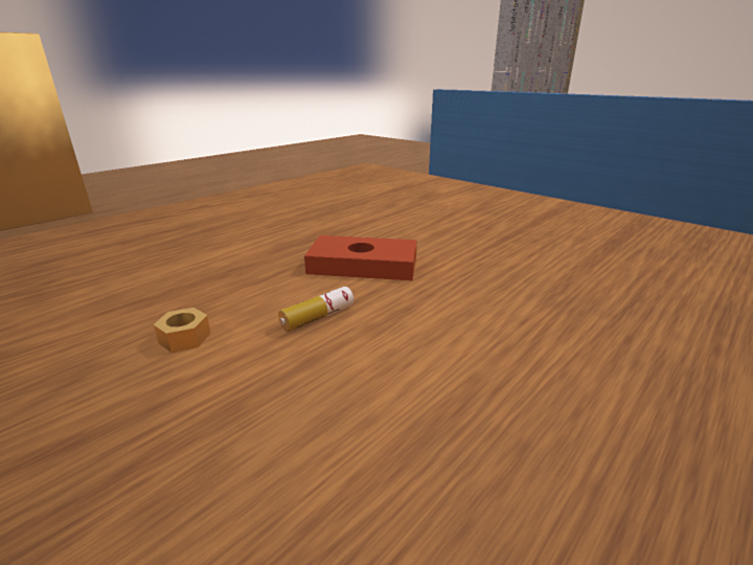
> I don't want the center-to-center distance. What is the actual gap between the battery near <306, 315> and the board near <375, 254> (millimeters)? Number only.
40
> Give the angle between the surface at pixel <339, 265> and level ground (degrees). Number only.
90
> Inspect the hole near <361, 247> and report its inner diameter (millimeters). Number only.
22
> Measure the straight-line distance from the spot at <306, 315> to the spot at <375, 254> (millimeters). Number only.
92
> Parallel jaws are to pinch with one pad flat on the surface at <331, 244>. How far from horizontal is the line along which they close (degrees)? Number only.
90
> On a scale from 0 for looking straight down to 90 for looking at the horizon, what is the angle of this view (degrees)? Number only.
64
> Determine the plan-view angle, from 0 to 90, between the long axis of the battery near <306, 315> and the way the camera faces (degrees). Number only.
49
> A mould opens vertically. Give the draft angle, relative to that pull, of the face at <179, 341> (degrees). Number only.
0
